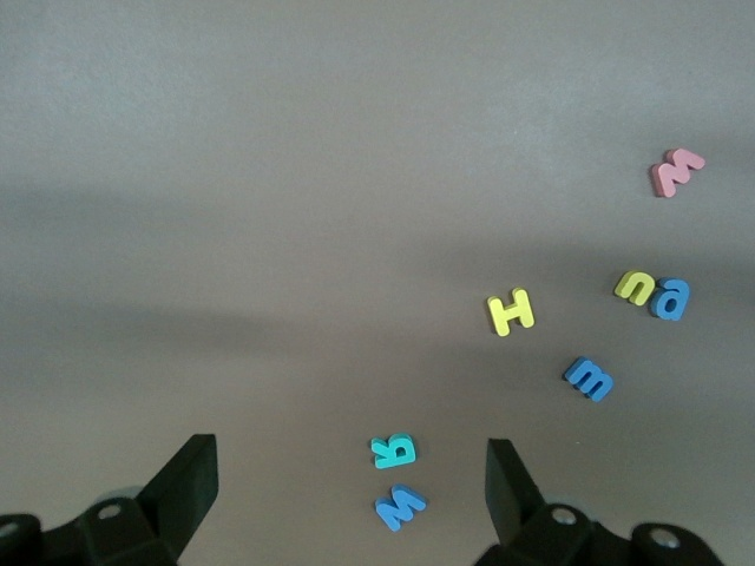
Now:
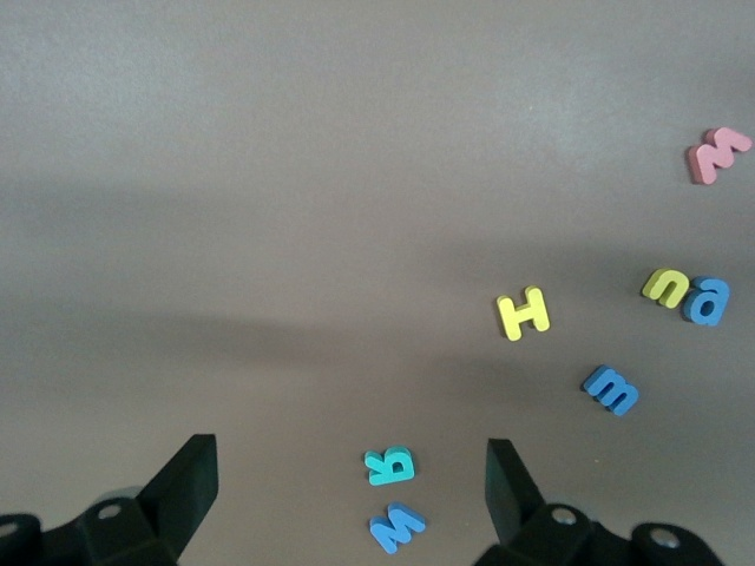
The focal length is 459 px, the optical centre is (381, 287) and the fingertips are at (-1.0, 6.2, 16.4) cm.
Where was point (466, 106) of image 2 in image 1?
[459, 130]
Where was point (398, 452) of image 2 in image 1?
[401, 438]
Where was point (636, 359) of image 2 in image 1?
[610, 350]
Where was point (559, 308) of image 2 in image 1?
[542, 306]
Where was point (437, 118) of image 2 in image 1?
[433, 141]
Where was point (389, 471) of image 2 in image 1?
[393, 456]
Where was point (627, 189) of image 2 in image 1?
[599, 201]
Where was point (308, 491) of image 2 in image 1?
[318, 475]
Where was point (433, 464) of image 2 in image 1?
[433, 448]
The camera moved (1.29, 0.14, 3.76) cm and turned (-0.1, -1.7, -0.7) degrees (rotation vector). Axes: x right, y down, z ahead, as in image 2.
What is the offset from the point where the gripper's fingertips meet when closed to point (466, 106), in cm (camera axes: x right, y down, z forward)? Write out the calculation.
In image 1: (459, 130)
Lens distortion: small
Corrected for the turn = (459, 130) rotated by (0.1, 1.7, 0.7) degrees = (475, 129)
Parallax in y = 129 - 106 = 23 px
Pixels from centre = 129 - 287 = -158 px
Depth = (focal length × move down - pixels from centre × move ahead) / parallax = (459 × 0.14 - (-158) × 3.76) / 23 = (64.26 - (-594.08)) / 23 = 658.34 / 23 = 28.6 cm
Right of the camera ≈ 5.4 cm
Down from the camera ≈ -11.4 cm
From the fingertips = (right, down, depth) - fingertips = (5.4, -11.4, 28.6) - (-1.0, 6.2, 16.4) = (6.4, -17.6, 12.2) cm
Is that point where the fingertips would close? no
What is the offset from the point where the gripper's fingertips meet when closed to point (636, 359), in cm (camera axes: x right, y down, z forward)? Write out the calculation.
In image 1: (610, 350)
Lens distortion: small
Corrected for the turn = (610, 350) rotated by (0.1, 1.7, 0.7) degrees = (626, 353)
Parallax in x = 626 - 636 = -10 px
Pixels from centre = 626 - 381 = 245 px
Depth = (focal length × move right - pixels from centre × move ahead) / parallax = (459 × 1.29 - 245 × 3.76) / (-10) = (592.11 - 921.2) / (-10) = -329.09 / (-10) = 32.9 cm
Right of the camera ≈ 18.5 cm
Down from the camera ≈ 5.2 cm
From the fingertips = (right, down, depth) - fingertips = (18.5, 5.2, 32.9) - (-1.0, 6.2, 16.4) = (19.5, -1.0, 16.5) cm
Is that point where the fingertips would close? no
